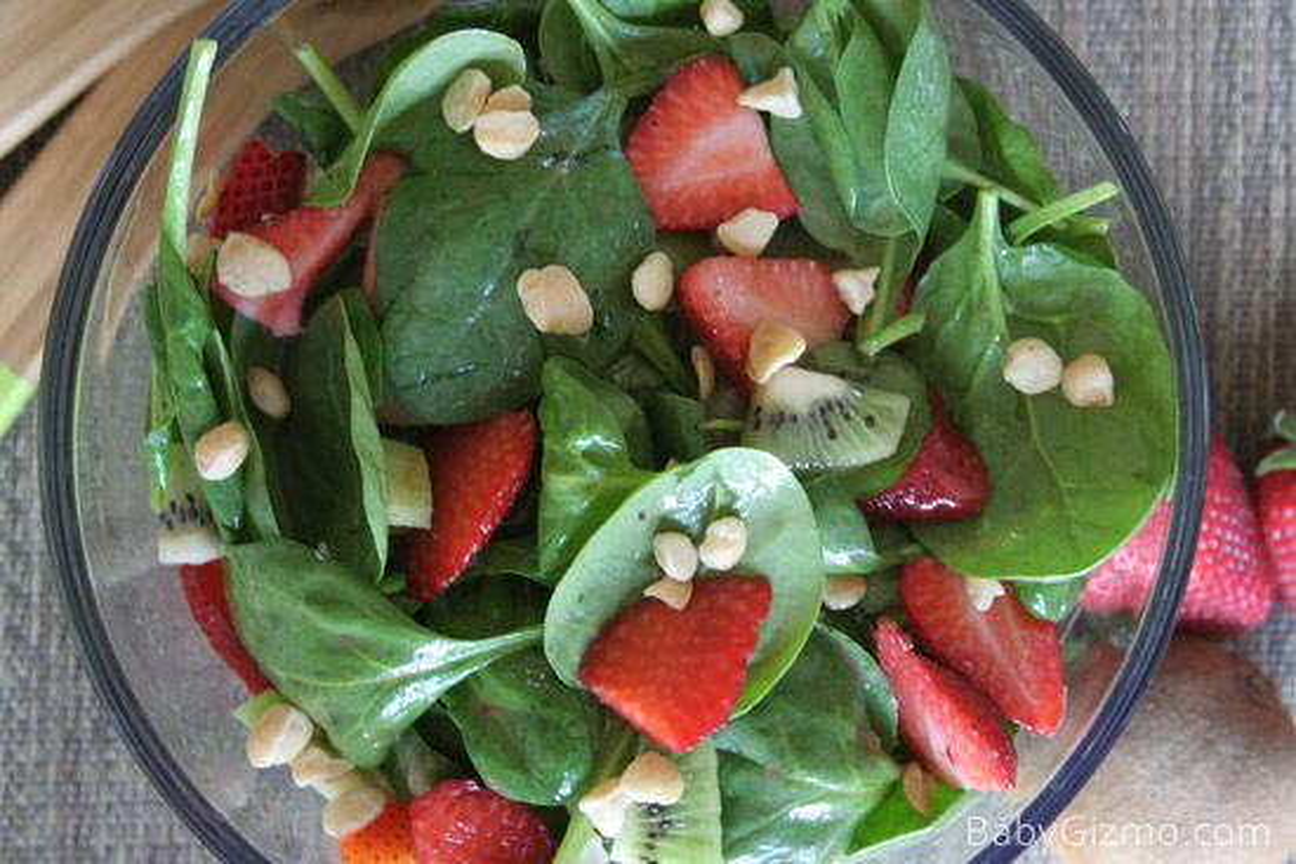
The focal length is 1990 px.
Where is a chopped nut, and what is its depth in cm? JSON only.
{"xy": [554, 300], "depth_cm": 36.2}
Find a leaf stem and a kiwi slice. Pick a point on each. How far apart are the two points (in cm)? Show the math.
Leaf stem: pixel (1059, 210), depth ≈ 37.4 cm
Kiwi slice: pixel (823, 420), depth ≈ 36.5 cm
Offset across the image ≈ 6.0 cm
Depth offset = 37.4 − 36.5 = 0.9 cm
Straight-line distance = √(offset across the image² + depth offset²) = √(6.0² + 0.9²) = 6.1 cm
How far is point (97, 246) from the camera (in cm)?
39.9
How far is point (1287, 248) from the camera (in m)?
0.456
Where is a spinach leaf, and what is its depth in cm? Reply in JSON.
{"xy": [1045, 436], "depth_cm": 37.7}
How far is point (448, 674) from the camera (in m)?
0.364
